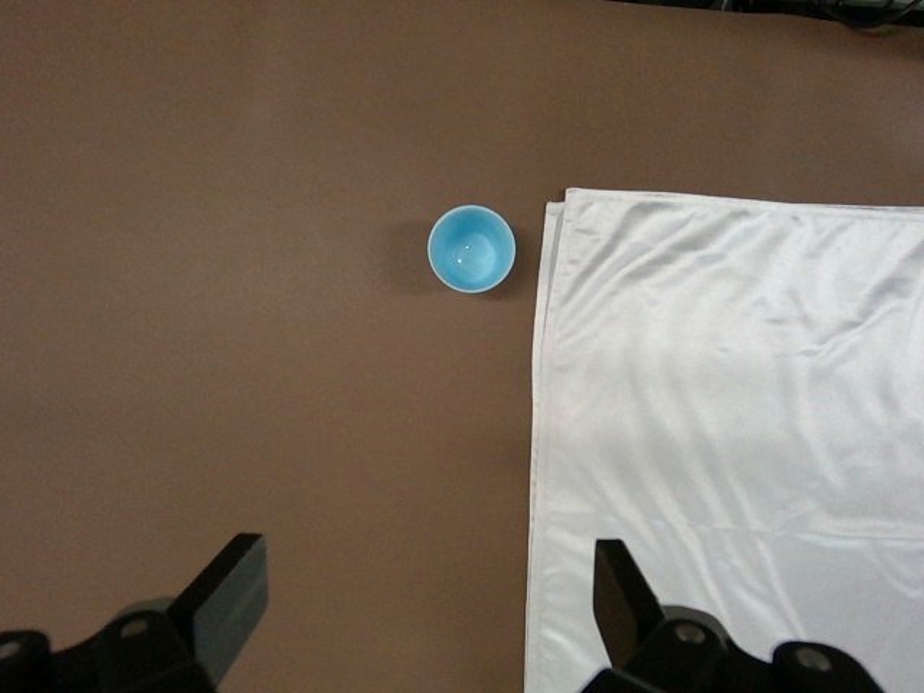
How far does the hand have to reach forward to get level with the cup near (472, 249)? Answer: ~16.6 in.
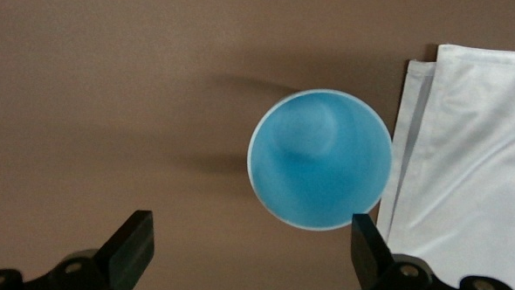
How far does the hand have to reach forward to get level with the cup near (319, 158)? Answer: ~3.8 in.
